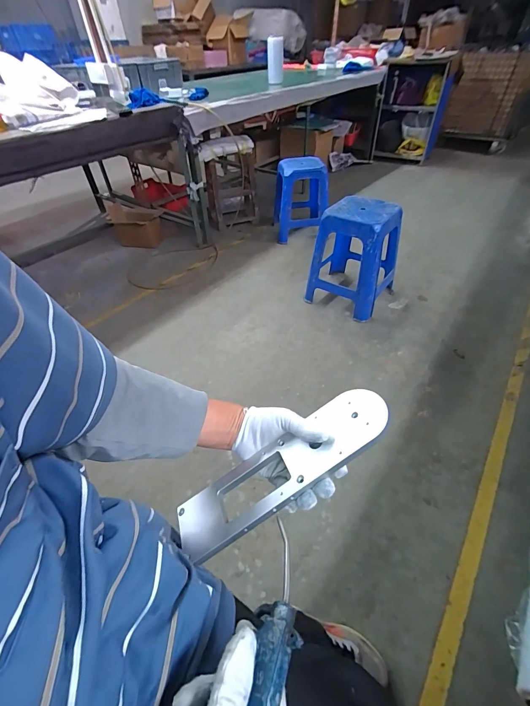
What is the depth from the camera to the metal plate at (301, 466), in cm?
39.2
